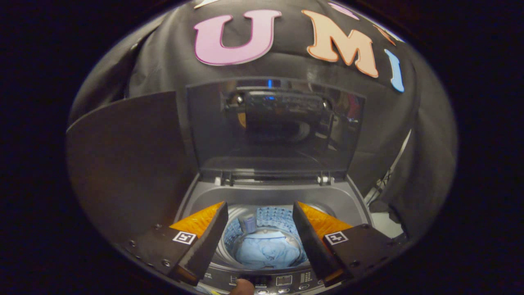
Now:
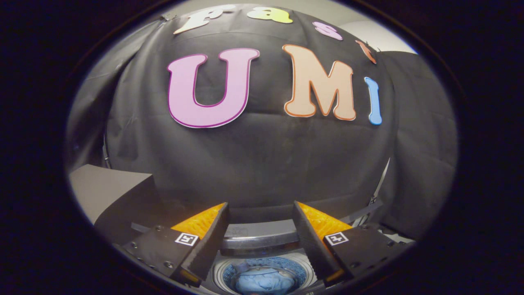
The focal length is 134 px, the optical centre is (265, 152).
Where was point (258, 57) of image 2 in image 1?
[281, 16]
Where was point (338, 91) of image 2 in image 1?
[359, 49]
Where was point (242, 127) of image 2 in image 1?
[266, 63]
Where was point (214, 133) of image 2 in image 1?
[238, 69]
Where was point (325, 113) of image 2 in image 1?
[347, 62]
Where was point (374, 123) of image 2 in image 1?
[397, 89]
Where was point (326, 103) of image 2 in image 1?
[348, 55]
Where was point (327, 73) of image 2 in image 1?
[347, 35]
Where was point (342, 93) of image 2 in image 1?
[363, 52]
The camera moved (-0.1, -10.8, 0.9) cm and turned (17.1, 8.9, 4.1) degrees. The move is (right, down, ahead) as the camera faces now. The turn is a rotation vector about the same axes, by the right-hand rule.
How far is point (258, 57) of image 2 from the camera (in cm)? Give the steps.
Same point in image 1: (281, 16)
Lens distortion: too large to triangulate
Estimated depth: about 31.6 cm
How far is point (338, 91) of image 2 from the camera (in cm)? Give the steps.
Same point in image 1: (359, 49)
Lens distortion: too large to triangulate
Estimated depth: about 38.4 cm
